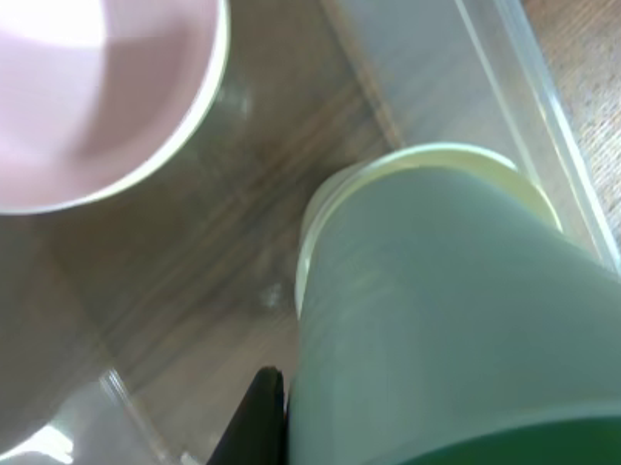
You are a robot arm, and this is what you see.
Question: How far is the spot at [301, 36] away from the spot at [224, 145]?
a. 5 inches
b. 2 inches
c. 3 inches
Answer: b. 2 inches

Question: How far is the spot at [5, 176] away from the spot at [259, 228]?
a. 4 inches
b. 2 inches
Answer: a. 4 inches

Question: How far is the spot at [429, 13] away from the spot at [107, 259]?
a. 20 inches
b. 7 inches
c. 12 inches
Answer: b. 7 inches

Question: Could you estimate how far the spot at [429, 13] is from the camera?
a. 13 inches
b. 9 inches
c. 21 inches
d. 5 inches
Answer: b. 9 inches

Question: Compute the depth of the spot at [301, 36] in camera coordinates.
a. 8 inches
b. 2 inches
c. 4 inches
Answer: a. 8 inches

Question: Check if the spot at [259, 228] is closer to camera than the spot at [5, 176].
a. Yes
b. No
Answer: b. No

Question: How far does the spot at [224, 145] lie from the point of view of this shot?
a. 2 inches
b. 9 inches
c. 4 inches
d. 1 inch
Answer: b. 9 inches

